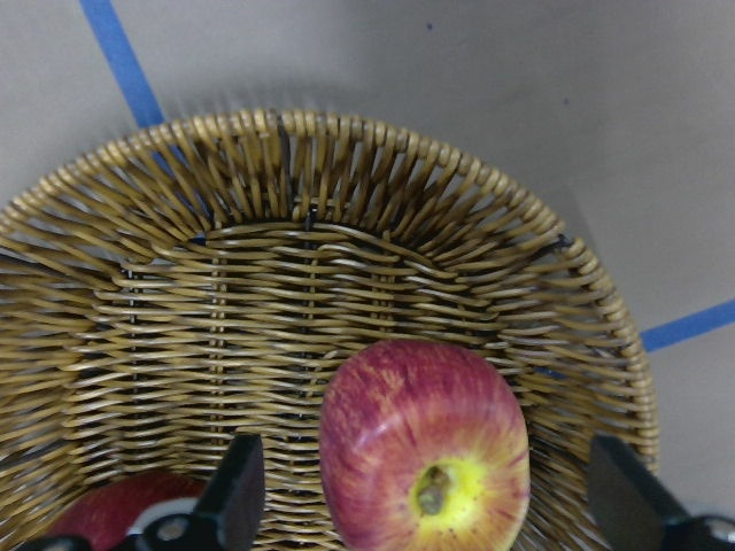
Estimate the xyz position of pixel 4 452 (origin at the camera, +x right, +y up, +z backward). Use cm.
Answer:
(-13.6, -6.5, -19.5)

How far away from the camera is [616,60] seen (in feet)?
0.630

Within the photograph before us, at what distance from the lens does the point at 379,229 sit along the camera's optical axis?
0.196 meters

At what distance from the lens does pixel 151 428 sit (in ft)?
0.704

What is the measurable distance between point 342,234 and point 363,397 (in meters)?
0.065

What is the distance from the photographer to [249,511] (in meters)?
0.125

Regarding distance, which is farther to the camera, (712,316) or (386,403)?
(712,316)

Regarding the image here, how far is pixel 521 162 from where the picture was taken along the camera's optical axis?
7.90 inches

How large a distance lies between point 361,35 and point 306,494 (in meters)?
0.183

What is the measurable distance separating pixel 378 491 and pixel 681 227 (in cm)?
15.5

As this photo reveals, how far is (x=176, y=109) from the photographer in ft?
0.629

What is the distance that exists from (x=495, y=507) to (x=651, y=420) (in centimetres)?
6.7

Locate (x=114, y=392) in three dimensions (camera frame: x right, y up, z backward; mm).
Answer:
(-104, -46, -212)

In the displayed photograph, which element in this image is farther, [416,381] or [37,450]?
[37,450]

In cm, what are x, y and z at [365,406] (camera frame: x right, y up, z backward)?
(-0.3, -3.9, -15.7)

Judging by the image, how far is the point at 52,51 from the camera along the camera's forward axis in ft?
0.607

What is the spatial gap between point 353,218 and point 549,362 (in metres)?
0.092

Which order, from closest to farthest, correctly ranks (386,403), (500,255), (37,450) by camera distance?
1. (386,403)
2. (500,255)
3. (37,450)

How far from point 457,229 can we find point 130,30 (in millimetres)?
132

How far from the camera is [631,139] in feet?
0.655

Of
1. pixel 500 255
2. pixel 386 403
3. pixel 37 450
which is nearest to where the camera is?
pixel 386 403

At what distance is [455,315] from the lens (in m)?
0.207

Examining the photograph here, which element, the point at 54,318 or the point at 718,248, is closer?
the point at 54,318
